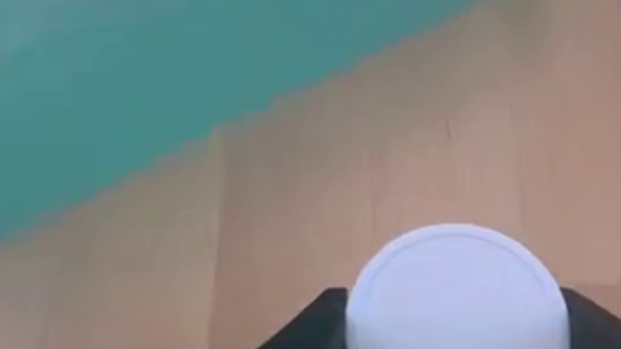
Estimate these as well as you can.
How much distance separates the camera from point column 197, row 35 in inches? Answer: 6.0 in
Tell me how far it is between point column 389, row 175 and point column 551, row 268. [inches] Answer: 2.2 in
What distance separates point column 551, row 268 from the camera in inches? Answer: 6.7 in
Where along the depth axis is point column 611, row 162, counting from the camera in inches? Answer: 7.2 in
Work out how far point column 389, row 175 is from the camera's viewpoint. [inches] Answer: 7.3 in
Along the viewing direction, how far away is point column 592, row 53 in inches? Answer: 8.0 in
